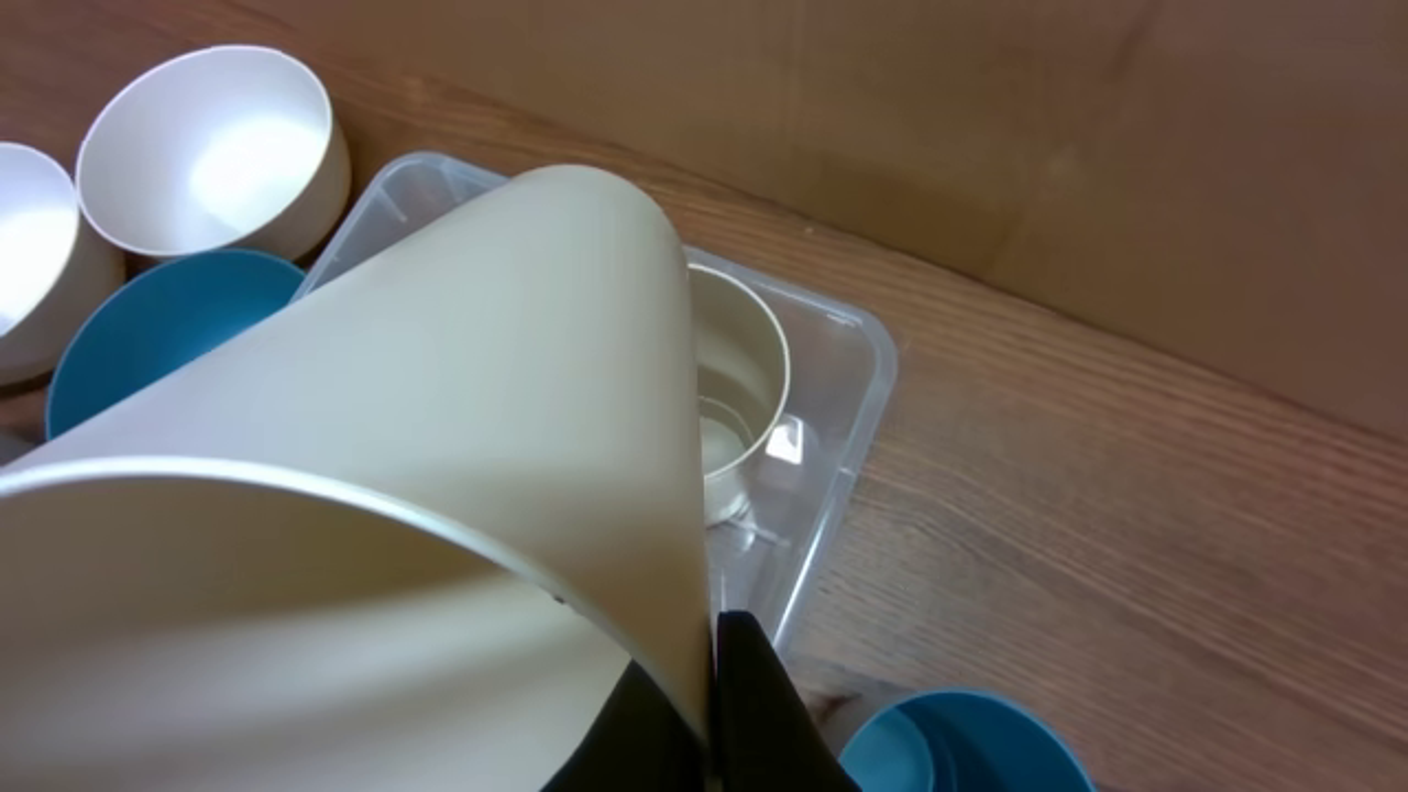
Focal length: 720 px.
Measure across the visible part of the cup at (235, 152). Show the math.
Actual size ≈ 17.5 cm
Endpoints: (80, 152), (346, 152)
Size in the image = 346 − 80 = 266 px
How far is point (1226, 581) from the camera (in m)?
0.40
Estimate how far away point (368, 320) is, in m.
0.09
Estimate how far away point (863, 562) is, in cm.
41.4
